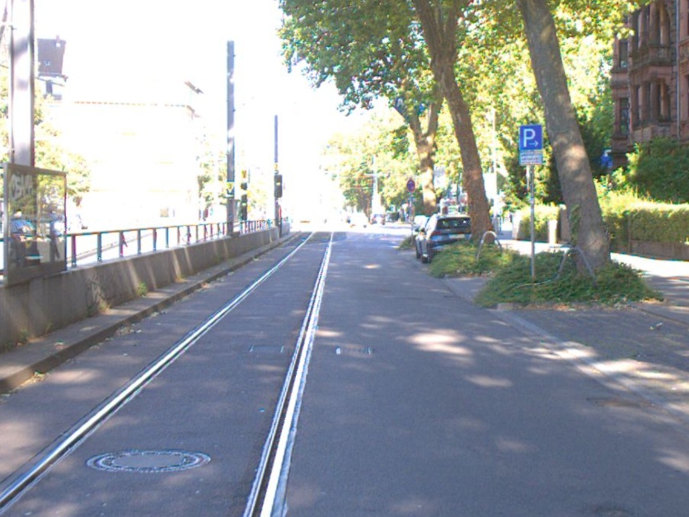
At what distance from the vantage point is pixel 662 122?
62.8 m

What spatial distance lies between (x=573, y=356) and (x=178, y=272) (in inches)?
593

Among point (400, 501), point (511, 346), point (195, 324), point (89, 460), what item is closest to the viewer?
point (400, 501)

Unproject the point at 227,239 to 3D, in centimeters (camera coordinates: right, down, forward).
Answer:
(-361, -58, 4126)

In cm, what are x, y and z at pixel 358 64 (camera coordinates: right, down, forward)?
(58, -783, 5618)

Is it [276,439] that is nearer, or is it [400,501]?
[400,501]

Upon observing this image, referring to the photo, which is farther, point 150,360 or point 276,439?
point 150,360

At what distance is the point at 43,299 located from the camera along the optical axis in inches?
607

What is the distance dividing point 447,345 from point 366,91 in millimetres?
49403

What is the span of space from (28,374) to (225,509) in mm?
5687

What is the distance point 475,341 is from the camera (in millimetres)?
16124

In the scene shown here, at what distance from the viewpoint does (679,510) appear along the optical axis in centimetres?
710

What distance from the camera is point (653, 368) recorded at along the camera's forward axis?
13238mm

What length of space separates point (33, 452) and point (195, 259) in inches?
913

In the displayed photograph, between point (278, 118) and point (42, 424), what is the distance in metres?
69.8

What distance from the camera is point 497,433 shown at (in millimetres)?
9539

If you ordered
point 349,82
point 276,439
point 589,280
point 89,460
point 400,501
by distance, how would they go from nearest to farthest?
point 400,501 < point 89,460 < point 276,439 < point 589,280 < point 349,82

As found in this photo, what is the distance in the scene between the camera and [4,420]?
32.3 ft

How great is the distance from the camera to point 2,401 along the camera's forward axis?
1092cm

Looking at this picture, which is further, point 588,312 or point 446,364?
point 588,312

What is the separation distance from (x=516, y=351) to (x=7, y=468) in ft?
26.6

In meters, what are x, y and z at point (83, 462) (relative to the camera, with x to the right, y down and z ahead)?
(-1.61, 1.19, 8.27)

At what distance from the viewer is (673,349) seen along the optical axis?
48.8 feet
